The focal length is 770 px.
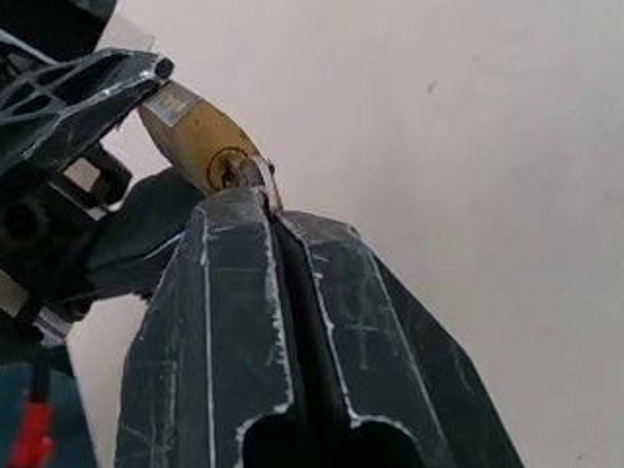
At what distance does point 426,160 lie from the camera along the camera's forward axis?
0.246m

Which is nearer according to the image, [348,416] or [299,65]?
[348,416]

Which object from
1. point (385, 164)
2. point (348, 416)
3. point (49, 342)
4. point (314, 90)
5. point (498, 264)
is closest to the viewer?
point (348, 416)

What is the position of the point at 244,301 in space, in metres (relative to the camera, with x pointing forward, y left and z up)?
(0.068, 0.006, -0.006)

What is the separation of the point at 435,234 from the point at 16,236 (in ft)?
0.395

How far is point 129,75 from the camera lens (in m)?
0.124

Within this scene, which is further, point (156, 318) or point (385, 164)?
point (385, 164)

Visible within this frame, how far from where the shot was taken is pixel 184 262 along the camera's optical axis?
0.074m

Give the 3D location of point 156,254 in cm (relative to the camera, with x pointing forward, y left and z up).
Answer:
(15.7, 3.2, -0.4)

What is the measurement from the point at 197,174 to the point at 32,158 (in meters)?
0.039

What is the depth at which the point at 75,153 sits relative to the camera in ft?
0.452

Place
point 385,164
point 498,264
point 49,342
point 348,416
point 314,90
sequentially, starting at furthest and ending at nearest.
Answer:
point 314,90 → point 385,164 → point 498,264 → point 49,342 → point 348,416

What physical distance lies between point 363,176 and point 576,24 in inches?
3.32

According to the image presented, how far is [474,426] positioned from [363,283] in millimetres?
16

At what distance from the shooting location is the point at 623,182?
189 mm

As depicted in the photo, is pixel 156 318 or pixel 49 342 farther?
pixel 49 342

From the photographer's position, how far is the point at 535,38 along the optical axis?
8.88 inches

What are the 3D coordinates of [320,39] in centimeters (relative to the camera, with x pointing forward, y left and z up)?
(32.4, -0.3, 8.2)

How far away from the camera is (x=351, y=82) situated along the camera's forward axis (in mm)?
294

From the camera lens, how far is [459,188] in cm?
23.0

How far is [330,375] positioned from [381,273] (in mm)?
14

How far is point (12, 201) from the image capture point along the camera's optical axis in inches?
6.33
